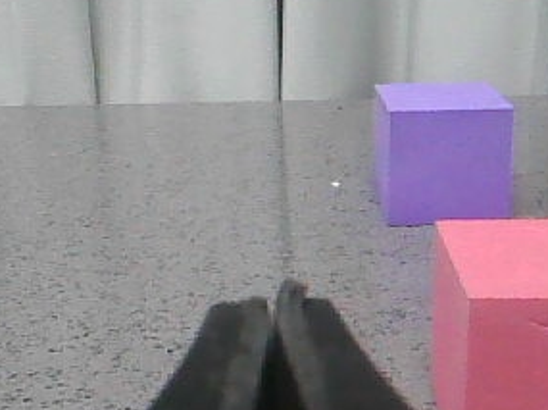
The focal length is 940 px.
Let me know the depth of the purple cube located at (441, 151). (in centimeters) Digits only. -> 46.2
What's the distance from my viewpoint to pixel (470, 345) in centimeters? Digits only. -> 26.8
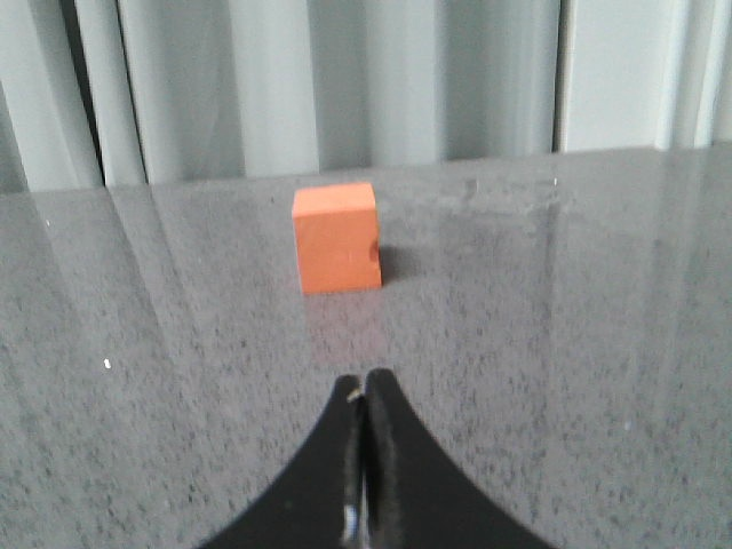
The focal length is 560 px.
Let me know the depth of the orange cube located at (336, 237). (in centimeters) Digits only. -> 39.8
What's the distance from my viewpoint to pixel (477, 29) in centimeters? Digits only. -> 67.1
